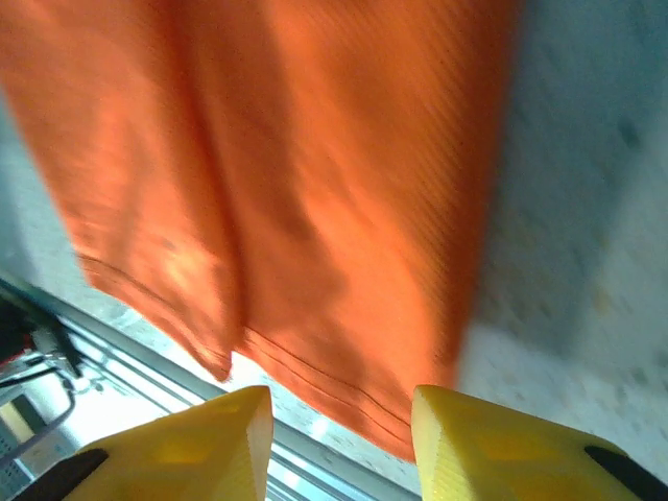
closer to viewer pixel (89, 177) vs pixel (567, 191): pixel (567, 191)
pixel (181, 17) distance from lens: 0.104 meters
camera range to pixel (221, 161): 0.120 meters
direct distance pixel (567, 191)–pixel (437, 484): 0.060 meters
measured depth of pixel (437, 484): 0.072 meters
